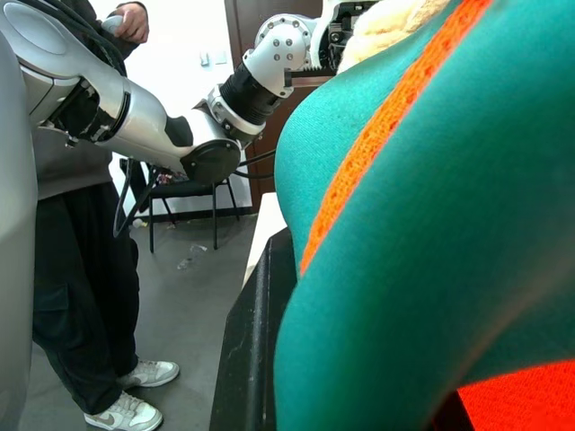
[request] I'm trying to tell which is farther from the camera, point 104,136 or point 526,219.
[reply] point 104,136
[request] closer to camera: point 321,87 or the person near 82,296?
[reply] point 321,87
[request] How far off is point 104,79 from whoever took this picture (millimeters)? Just the number.
[reply] 292
[request] Can you tell me whether point 450,340 or point 63,31 is closer to the camera?
[reply] point 450,340
[request] What's the depth of point 349,327 in this frame (millimeters)? Just the number.
[reply] 52
